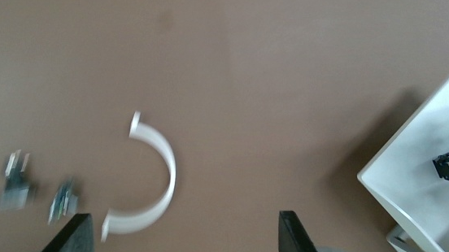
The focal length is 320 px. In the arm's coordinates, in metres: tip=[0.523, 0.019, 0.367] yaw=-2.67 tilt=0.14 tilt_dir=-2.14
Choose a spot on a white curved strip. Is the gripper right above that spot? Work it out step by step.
White curved strip: pixel (119, 222)
Where the gripper would land: (176, 133)
Error right in the image ≈ -0.096 m
Error up in the image ≈ -0.141 m
Image right, in the arm's axes = (cos(yaw), sin(yaw)) = (cos(-2.67), sin(-2.67)) = (-0.891, -0.454)
Image up, in the arm's axes = (-sin(yaw), cos(yaw)) = (0.454, -0.891)
Move = error right · image right + error up · image up = -0.096 · (-0.891, -0.454) + (-0.141) · (0.454, -0.891) = (0.022, 0.169) m
New position = tip + move = (0.523, 0.019) + (0.022, 0.169) = (0.545, 0.188) m
Distance to move = √(0.022² + 0.169²) = 0.170 m
Lined up (within 0.02 m)? 0.170 ≥ 0.02, so no
